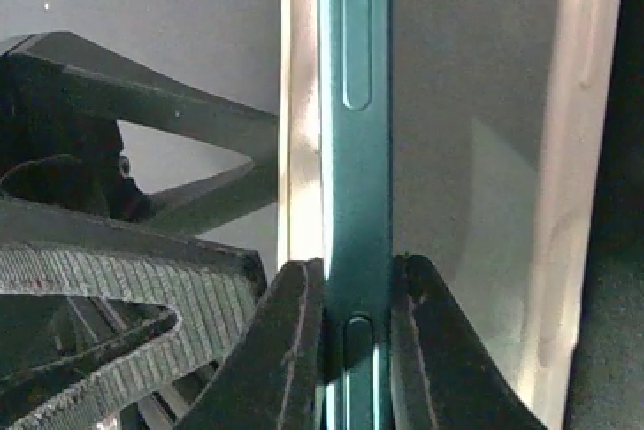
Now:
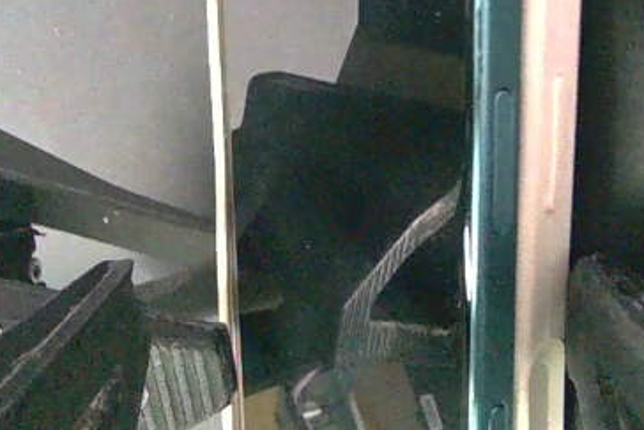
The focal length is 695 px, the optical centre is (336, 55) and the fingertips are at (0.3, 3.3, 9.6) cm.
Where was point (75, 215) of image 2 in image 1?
[151, 110]
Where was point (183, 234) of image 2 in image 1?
[247, 125]
